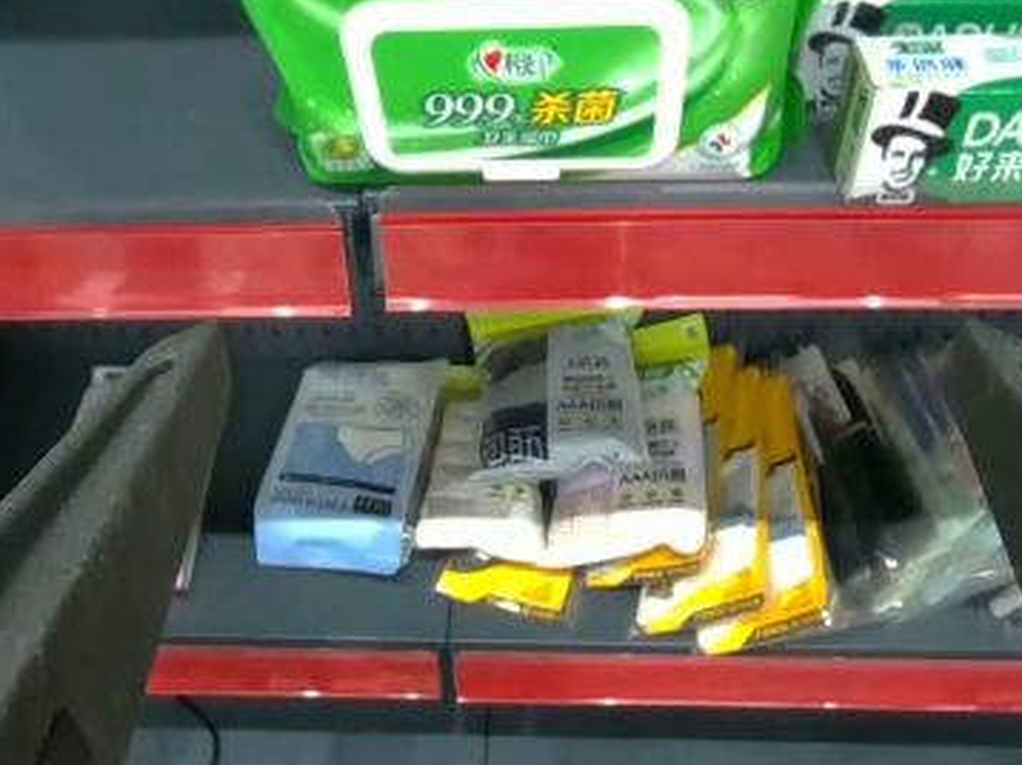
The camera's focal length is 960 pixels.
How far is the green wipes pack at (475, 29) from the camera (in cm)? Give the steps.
Actual size ≈ 18.5 cm
Edges: (258, 29), (800, 29)
Size in pixels = 800 - 258 = 542 px
Depth = focal length * actual size / size in pixels = 960 * 18.5 / 542 = 32.8 cm
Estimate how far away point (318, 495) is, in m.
0.750
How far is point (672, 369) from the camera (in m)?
0.764
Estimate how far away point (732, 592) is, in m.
0.669
